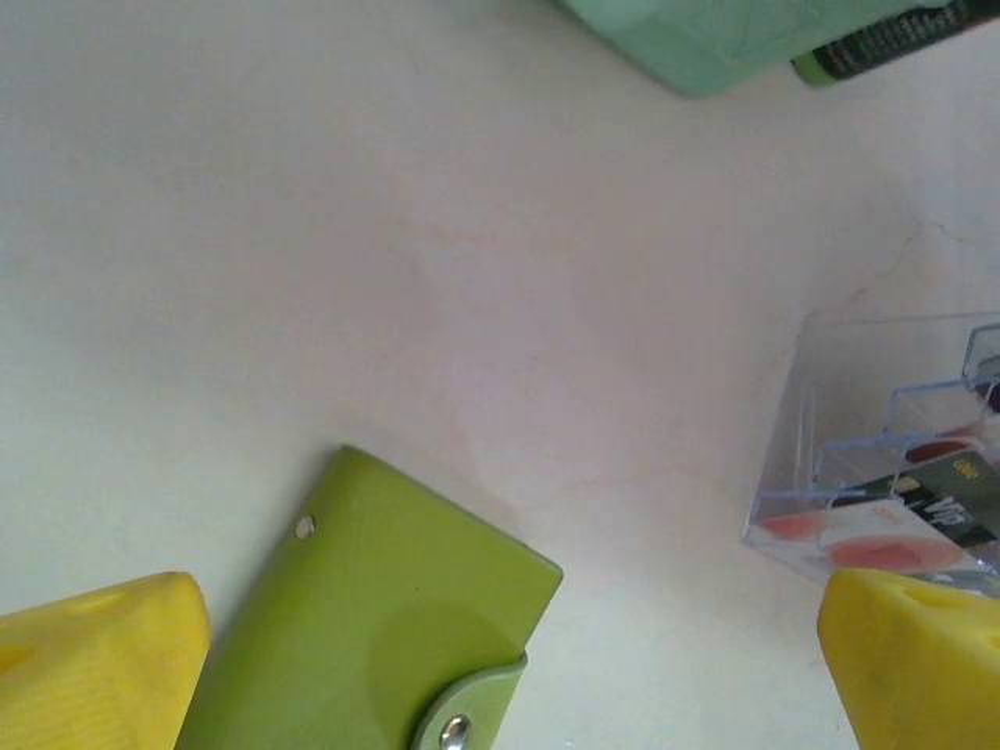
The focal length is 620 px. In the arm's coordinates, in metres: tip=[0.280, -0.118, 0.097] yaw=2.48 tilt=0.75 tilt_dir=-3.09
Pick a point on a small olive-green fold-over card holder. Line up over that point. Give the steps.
Small olive-green fold-over card holder: pixel (383, 625)
Where the gripper would land: (353, 523)
Error right in the image: about 0.007 m
Error up in the image: about -0.026 m
Image right, in the arm's axes = (cos(yaw), sin(yaw)) = (cos(2.48), sin(2.48)) = (-0.789, 0.614)
Image up, in the arm's axes = (-sin(yaw), cos(yaw)) = (-0.614, -0.789)
Move = error right * image right + error up * image up = 0.007 * (-0.789, 0.614) + (-0.026) * (-0.614, -0.789) = (0.010, 0.025) m
Goal = tip + move = (0.280, -0.118) + (0.010, 0.025) = (0.290, -0.093) m
Length of the move = sqrt(0.010^2 + 0.025^2) = 0.027 m
Lined up to begin with (within 0.02 m)? 0.027 >= 0.02, so no
